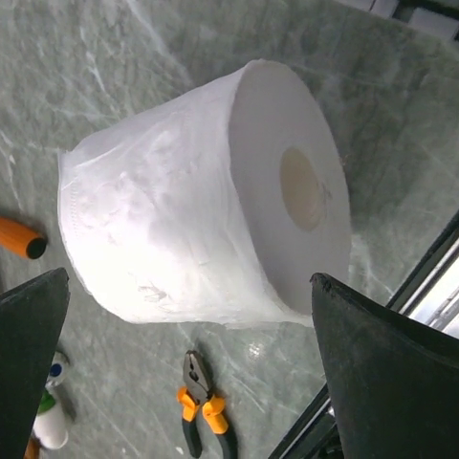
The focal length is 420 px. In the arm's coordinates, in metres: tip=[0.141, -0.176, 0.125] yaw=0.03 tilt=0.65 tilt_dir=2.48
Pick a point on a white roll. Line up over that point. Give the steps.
White roll: pixel (205, 206)
Where the gripper would land: (196, 270)
Offset right in the picture ≈ 0.003 m
Offset up in the picture ≈ 0.027 m
Picture right, in the arm's axes = (cos(yaw), sin(yaw)) = (cos(0.03), sin(0.03)) = (1.000, 0.030)
Picture up, in the arm's axes = (-sin(yaw), cos(yaw)) = (-0.030, 1.000)
Move = offset right · picture right + offset up · picture up = 0.003 · (1.000, 0.030) + 0.027 · (-0.030, 1.000) = (0.002, 0.027) m
New position = tip + move = (0.141, -0.176) + (0.002, 0.027) = (0.143, -0.149) m
Distance to move = √(0.002² + 0.027²) = 0.027 m
Lined up before the move (within 0.02 m)? 0.027 ≥ 0.02, so no
